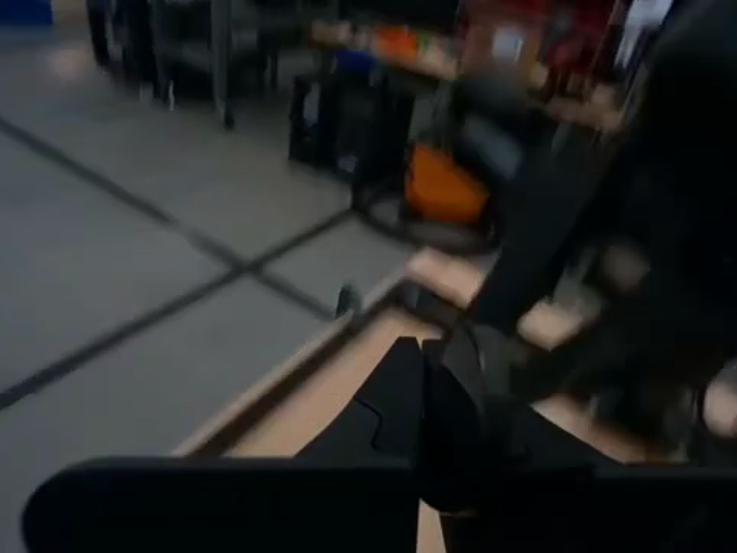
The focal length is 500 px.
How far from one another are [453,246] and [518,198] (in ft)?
8.274

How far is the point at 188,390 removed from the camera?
163.7cm

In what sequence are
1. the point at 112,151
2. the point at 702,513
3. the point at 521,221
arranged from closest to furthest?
the point at 702,513 → the point at 521,221 → the point at 112,151

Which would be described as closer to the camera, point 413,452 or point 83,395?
point 413,452

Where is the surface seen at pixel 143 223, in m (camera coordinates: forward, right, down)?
(2.421, -1.082, -0.255)

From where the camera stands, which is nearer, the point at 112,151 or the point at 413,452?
the point at 413,452

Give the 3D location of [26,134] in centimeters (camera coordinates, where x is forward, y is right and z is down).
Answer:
(300.8, -203.8, -84.8)

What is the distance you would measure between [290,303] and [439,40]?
6.946ft

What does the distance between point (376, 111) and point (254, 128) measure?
3.936 ft

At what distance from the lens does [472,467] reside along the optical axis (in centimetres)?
6.8

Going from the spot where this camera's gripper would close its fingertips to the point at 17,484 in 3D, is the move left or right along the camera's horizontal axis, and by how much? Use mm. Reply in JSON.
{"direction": "left", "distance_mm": 930}

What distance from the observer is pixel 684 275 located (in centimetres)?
14.3

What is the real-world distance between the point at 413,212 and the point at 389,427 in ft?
9.290

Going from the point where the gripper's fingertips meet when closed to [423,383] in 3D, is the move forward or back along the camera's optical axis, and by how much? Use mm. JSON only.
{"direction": "back", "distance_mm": 25}

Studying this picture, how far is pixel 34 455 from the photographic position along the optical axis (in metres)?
1.380

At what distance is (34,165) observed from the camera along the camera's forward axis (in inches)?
107.20

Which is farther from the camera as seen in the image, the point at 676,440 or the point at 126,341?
the point at 126,341

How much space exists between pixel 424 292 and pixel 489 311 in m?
0.622

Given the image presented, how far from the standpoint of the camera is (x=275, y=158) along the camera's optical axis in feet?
10.632

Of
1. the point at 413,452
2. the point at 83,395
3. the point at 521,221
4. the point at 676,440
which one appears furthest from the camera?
the point at 83,395

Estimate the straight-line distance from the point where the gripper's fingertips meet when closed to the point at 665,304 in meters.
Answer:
0.080

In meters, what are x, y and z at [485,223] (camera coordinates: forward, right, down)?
(2.846, 0.678, -0.304)

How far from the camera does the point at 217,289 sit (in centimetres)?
209.0

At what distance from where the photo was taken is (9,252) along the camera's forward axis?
2101 millimetres

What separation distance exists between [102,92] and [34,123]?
733mm

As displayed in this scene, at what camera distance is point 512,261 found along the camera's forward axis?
15.8cm

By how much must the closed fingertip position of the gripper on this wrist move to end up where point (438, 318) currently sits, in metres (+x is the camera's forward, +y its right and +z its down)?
(0.628, 0.091, 0.043)
